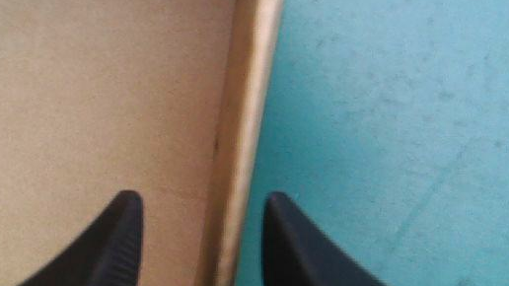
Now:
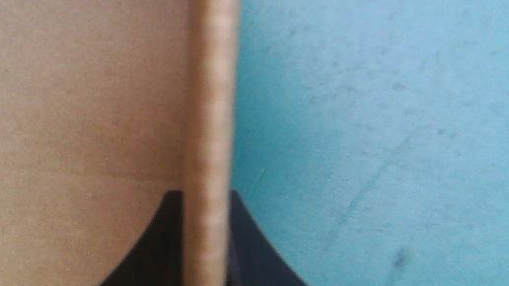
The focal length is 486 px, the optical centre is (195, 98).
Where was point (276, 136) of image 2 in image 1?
[310, 157]
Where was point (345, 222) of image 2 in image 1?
[395, 250]
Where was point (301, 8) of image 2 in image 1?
[328, 17]
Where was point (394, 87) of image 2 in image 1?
[439, 97]
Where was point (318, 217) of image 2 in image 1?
[363, 246]
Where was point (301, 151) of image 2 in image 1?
[339, 173]
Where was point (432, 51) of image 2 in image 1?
[480, 55]
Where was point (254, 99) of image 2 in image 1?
[284, 118]
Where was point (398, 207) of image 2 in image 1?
[454, 232]
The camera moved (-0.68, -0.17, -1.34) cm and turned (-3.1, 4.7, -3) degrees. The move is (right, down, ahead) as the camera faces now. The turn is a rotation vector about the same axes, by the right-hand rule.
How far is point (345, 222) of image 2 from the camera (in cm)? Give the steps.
Match in image 1: (395, 250)
Lens distortion: small
Without the rotation = (395, 250) rotated by (3.1, -4.7, 3) degrees = (340, 226)
Parallax in x = 340 - 345 = -5 px, too small to triangulate
Depth by eye ~ 22.0 cm
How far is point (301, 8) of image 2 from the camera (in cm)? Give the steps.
Match in image 1: (328, 17)
Lens distortion: small
Without the rotation = (328, 17) rotated by (3.1, -4.7, 3) degrees = (292, -2)
Parallax in y = -2 - 8 = -10 px
Pixels from centre = -2 - 98 = -100 px
Depth = (focal length * move down - pixels from centre * move ahead) / parallax = (486 * (-0.17) - (-100) * (-1.34)) / (-10) = (-82.62 - 134) / (-10) = -216.62 / (-10) = 21.7 cm
